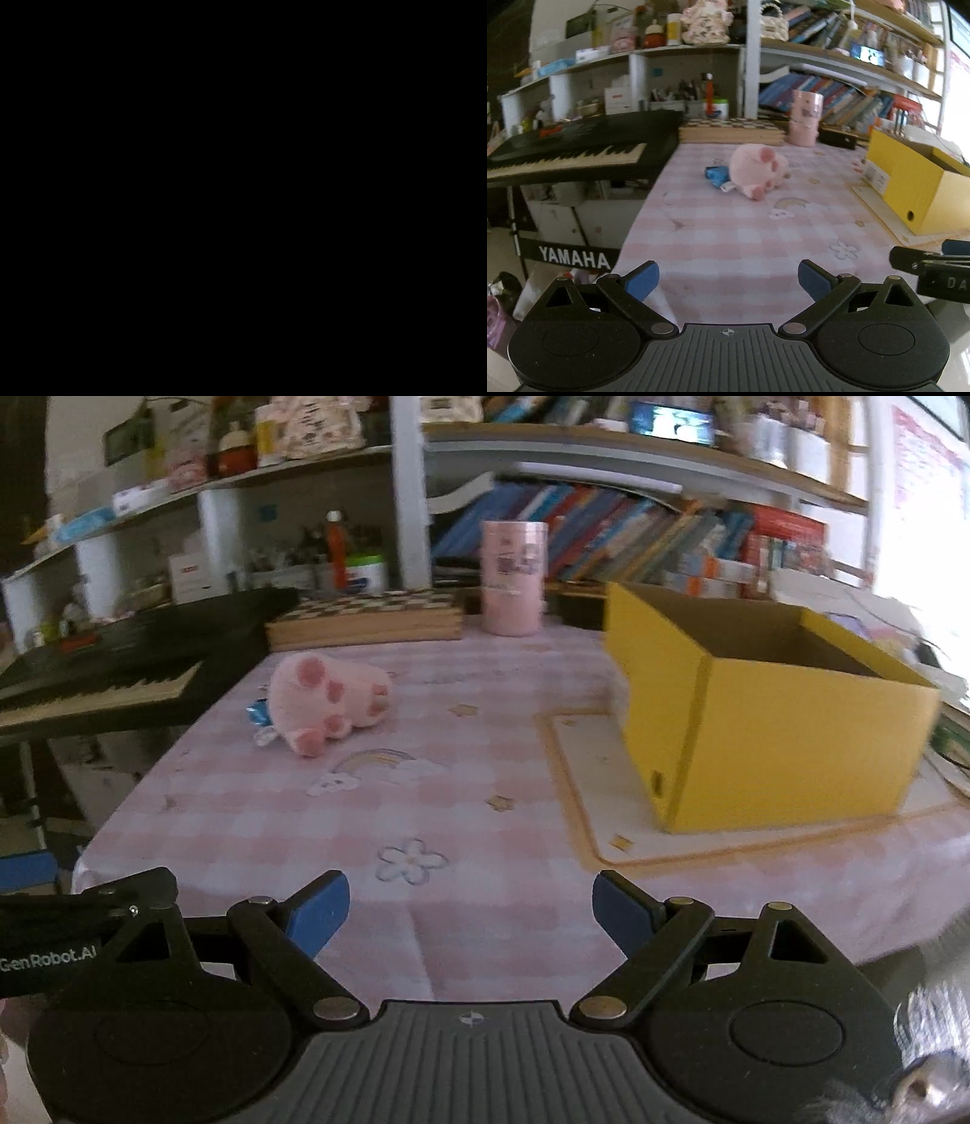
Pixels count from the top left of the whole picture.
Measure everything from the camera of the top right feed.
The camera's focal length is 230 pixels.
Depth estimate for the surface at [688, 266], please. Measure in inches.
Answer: 9.0
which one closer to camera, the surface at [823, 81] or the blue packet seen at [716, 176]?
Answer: blue packet seen at [716, 176]
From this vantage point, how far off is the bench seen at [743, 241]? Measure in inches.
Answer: 10.5
